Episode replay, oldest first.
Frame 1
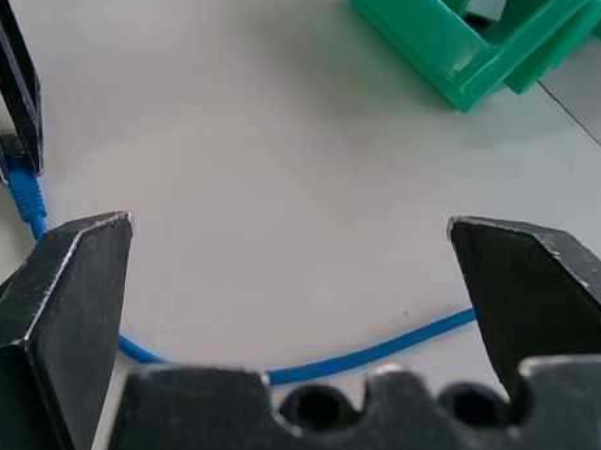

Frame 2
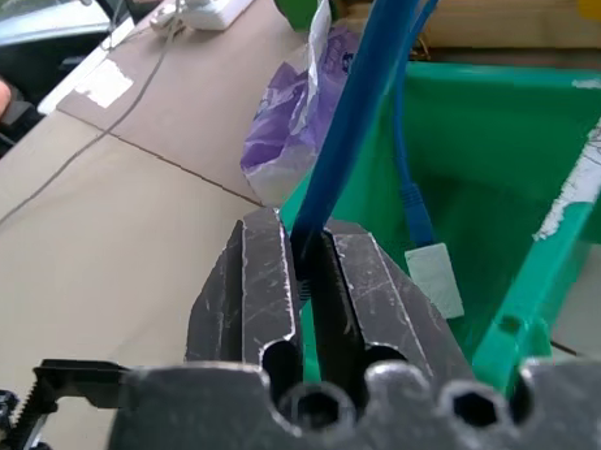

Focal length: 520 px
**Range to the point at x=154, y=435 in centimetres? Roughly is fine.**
5

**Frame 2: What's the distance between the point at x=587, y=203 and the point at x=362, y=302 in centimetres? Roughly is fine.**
15

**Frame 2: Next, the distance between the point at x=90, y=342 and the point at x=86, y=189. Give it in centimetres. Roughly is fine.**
22

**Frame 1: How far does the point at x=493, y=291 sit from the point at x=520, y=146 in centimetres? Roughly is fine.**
22

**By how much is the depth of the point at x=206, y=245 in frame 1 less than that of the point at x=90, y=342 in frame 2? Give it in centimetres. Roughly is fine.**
15

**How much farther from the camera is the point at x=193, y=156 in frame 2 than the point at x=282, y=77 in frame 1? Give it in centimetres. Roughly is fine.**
20

